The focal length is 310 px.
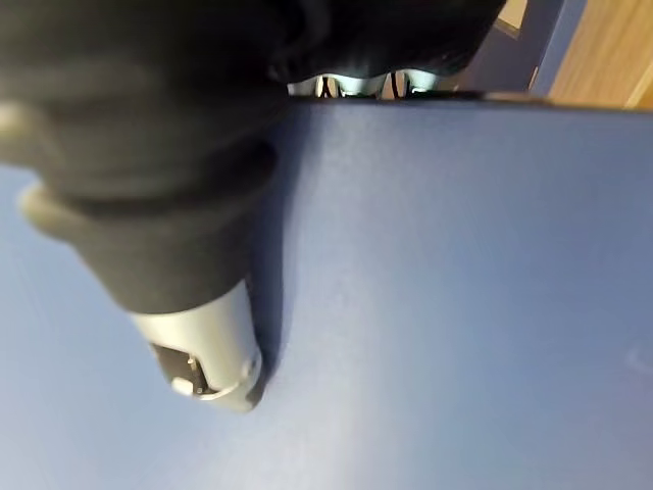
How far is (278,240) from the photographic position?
9.3cm

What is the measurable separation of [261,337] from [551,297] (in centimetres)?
9.0

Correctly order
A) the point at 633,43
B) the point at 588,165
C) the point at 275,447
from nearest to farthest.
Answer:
the point at 588,165
the point at 275,447
the point at 633,43

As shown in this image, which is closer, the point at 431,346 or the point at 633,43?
the point at 431,346

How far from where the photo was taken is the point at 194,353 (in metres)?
0.080

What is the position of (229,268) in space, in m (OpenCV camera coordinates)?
(-0.021, 0.003, 0.074)

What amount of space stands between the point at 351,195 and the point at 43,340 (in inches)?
4.90

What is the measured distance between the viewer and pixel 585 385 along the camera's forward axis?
0.319 feet

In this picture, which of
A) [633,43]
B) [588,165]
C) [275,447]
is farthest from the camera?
[633,43]

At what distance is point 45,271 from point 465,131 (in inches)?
5.49

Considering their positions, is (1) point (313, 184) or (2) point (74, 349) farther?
(2) point (74, 349)

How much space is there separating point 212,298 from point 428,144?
0.234 feet

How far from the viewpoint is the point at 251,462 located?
0.361 ft

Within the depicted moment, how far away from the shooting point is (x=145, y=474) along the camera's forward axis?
134 mm

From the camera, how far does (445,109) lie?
0.085 meters

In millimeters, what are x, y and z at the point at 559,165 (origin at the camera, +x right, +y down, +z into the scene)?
(67, -25, 85)

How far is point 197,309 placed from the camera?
7.4 centimetres

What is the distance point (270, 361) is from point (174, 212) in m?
0.065

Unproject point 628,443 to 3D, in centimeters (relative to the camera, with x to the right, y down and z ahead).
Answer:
(9.8, 5.9, 9.5)

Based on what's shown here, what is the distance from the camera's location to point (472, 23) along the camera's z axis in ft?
0.247

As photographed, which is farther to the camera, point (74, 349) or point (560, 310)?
point (74, 349)

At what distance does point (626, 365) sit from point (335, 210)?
99 mm

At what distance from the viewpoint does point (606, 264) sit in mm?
88
